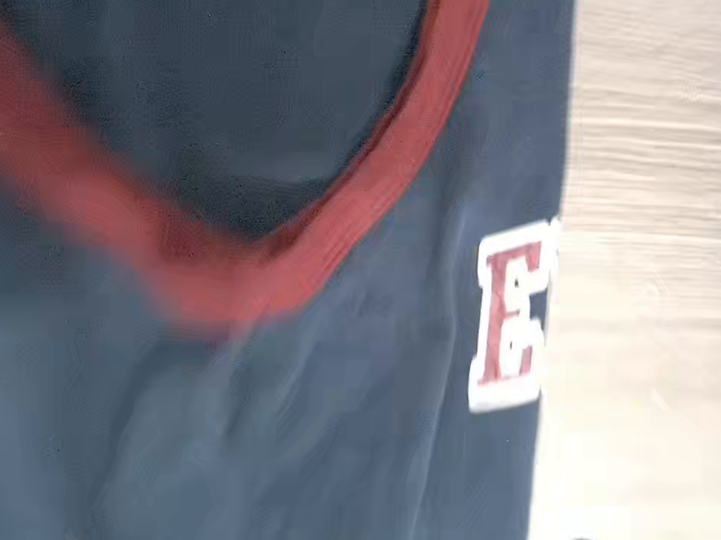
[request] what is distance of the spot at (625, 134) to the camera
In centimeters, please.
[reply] 21.8 cm.
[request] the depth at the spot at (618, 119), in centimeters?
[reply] 21.6 cm.
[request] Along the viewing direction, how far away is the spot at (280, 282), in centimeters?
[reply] 17.4 cm.
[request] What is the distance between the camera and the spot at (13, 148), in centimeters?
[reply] 14.8 cm.
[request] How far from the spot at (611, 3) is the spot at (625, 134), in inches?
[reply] 1.9 in.
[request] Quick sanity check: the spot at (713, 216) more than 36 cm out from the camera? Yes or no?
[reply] No.
